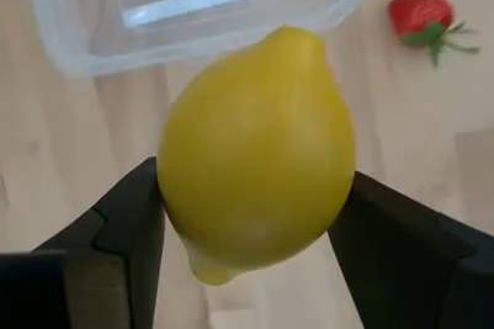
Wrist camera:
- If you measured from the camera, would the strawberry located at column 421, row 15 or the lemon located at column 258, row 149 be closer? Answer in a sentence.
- Looking at the strawberry located at column 421, row 15 and the lemon located at column 258, row 149, what sits nearer the lens is the lemon.
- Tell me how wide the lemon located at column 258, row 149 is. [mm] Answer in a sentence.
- Width-wise, the lemon located at column 258, row 149 comes in at 43 millimetres.
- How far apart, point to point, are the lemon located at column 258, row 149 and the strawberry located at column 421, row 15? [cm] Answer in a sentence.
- In the real scene, the lemon located at column 258, row 149 and the strawberry located at column 421, row 15 are separated by 19.6 centimetres, point to point.
